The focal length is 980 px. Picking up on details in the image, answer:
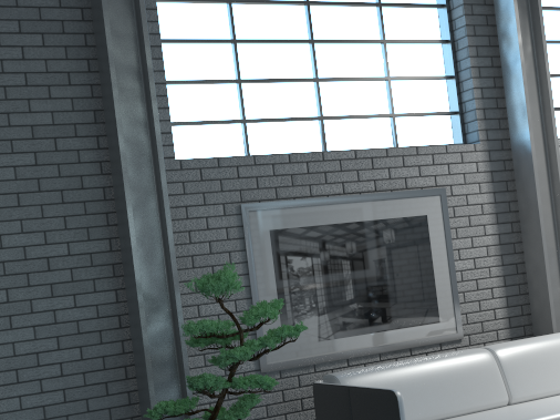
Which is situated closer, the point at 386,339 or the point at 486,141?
the point at 386,339

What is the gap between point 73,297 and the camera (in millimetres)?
5382

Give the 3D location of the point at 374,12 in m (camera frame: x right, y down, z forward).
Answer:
(0.64, -1.32, 6.69)

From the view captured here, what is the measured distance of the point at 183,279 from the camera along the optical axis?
18.6 ft

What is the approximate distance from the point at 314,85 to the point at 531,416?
2.57m

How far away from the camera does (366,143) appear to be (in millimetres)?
6542

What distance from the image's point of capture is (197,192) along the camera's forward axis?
577 cm

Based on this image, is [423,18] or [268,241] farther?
[423,18]

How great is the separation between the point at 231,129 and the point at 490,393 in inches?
88.1

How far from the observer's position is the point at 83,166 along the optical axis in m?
5.49

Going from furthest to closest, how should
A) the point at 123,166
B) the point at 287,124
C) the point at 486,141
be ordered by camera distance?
the point at 486,141
the point at 287,124
the point at 123,166

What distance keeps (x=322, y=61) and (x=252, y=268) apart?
1518 mm

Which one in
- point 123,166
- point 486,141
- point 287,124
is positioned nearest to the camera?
point 123,166

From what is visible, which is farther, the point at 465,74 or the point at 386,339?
the point at 465,74

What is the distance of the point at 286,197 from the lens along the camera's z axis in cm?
602

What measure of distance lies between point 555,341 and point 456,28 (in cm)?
231

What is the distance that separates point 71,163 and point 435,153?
2.43 m

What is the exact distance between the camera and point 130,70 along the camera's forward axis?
5.45m

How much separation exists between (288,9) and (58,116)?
5.76ft

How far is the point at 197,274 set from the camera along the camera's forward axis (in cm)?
571

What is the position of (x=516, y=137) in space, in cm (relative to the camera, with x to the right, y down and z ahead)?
(160, -48, 664)

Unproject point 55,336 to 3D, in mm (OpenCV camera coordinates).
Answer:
(-1213, 684, 5312)

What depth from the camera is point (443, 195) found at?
6500mm
